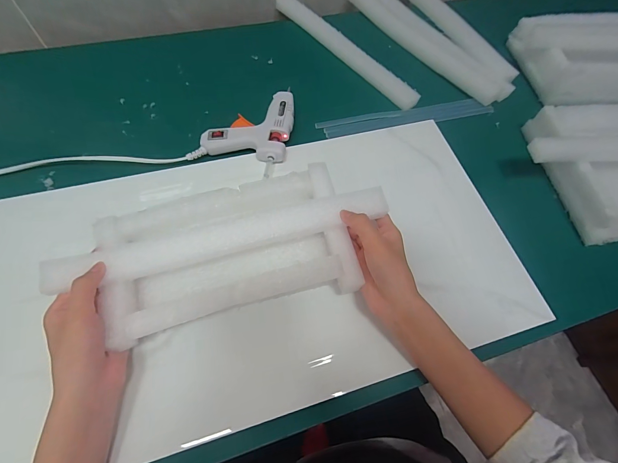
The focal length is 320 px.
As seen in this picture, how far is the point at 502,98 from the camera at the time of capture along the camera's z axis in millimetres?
493

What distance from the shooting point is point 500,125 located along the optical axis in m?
0.479

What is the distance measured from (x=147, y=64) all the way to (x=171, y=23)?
13.1 cm

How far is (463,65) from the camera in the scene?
0.501 metres

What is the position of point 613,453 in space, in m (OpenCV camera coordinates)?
(0.923, 0.672, 0.977)

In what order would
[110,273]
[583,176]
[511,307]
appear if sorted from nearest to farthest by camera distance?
[110,273] → [511,307] → [583,176]

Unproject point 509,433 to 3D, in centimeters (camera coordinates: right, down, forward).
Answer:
(17.2, 17.3, 27.6)

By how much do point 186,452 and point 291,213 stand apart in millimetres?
241

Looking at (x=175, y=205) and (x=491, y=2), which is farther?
(x=491, y=2)

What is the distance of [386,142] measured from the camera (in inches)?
17.20

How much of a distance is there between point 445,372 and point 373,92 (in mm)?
398

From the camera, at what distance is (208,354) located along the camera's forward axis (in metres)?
0.321

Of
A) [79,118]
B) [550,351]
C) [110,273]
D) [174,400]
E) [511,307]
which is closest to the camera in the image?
[110,273]

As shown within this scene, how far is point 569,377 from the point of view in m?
1.042

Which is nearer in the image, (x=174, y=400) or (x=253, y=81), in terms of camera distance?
(x=174, y=400)

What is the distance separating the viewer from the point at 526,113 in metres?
0.485

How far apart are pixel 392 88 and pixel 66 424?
532 millimetres

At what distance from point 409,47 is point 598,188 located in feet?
1.156

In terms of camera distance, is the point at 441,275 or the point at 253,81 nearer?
the point at 441,275

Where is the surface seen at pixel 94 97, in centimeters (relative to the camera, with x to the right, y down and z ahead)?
(-30.7, -19.3, 44.7)

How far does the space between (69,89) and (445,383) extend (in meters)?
0.601

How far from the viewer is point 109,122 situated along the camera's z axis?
1.414 feet

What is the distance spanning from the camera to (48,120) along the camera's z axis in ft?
1.386
